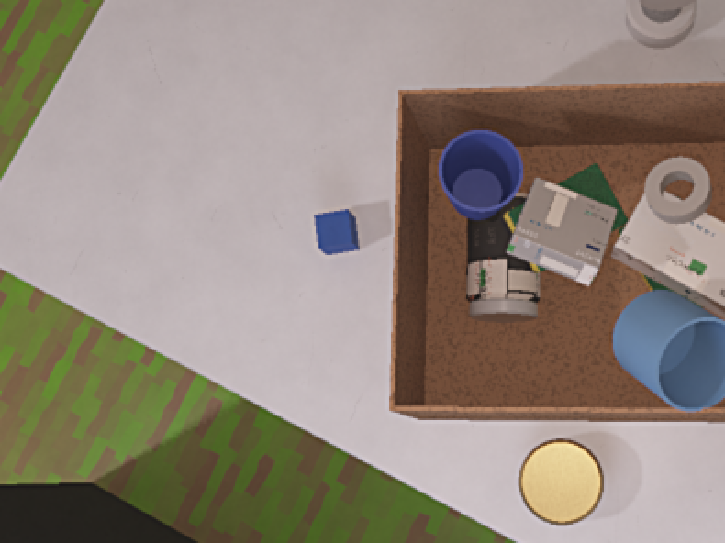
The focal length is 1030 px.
- So how much further back is the block seen at (336, 232) than the box seen at (694, 257), then?
A. 160 millimeters B. 641 millimeters C. 1286 millimeters D. 320 millimeters
- A.
- What distance separates the point at (615, 298) from the camera?
A. 1570 millimeters B. 1059 millimeters
- B.
- How far is the point at (680, 277) from me, looking through this camera?
A. 945 millimeters B. 433 millimeters
- A.
- Distance of the mug seen at (689, 356) from the lens?
A. 928 millimeters B. 1582 millimeters C. 2697 millimeters
- A.
- Give me the depth of the cup seen at (479, 173).
A. 3841 millimeters B. 1973 millimeters C. 521 millimeters D. 1013 millimeters
- D.
- Can you tell me whether the point at (630, 410) or the point at (155, 415) is closer to the camera?
A. the point at (630, 410) B. the point at (155, 415)
- A.
